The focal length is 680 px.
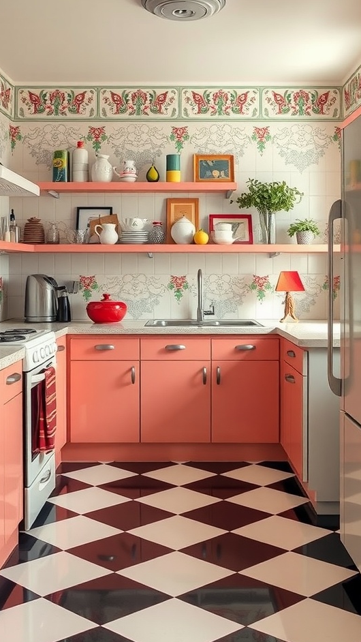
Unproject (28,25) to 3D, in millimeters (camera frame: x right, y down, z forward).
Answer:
(-829, -1616, 3708)

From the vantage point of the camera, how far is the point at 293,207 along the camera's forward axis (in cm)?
488

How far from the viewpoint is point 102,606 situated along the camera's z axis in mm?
2492

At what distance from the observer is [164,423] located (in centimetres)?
433

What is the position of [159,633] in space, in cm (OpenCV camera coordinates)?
(-7, 104, 230)

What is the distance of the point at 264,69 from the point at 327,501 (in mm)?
2814

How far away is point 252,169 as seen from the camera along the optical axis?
4.88 m

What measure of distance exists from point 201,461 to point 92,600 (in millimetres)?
1945

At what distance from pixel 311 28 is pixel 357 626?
9.80ft

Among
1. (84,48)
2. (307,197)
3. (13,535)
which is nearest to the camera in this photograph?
(13,535)

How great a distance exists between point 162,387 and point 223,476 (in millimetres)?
670

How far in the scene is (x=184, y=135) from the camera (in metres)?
4.88

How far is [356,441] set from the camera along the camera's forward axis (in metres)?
2.55

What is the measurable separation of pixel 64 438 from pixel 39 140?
84.5 inches

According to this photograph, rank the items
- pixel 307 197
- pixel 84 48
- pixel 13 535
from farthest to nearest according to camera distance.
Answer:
pixel 307 197
pixel 84 48
pixel 13 535

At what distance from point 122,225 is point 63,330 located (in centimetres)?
102

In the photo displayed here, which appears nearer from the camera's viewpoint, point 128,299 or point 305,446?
point 305,446

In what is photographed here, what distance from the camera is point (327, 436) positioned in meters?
3.44

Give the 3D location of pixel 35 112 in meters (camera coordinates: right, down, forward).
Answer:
(-1.04, -1.49, 4.86)

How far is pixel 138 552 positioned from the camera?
297 cm

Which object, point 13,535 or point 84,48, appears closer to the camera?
point 13,535

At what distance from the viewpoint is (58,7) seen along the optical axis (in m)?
3.45
